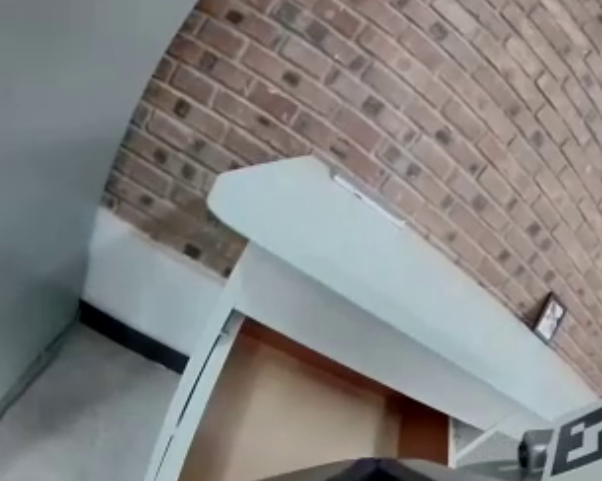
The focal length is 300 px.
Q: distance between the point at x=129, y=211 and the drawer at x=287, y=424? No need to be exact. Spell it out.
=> seven hundred ten millimetres
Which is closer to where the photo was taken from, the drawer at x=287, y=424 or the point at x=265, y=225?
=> the point at x=265, y=225
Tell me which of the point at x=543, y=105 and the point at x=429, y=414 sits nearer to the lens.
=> the point at x=429, y=414
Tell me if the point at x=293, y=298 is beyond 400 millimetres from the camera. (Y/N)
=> N
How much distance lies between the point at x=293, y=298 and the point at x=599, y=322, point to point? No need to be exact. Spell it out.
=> one thousand two hundred seventy-nine millimetres
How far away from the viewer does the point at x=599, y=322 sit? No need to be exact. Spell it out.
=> seven hundred sixty-one millimetres
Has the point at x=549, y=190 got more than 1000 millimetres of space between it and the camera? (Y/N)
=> N
